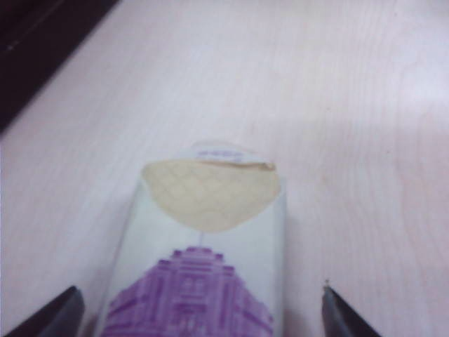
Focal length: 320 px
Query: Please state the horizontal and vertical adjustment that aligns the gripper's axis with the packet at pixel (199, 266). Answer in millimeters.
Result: 0 mm to the right and 11 mm up
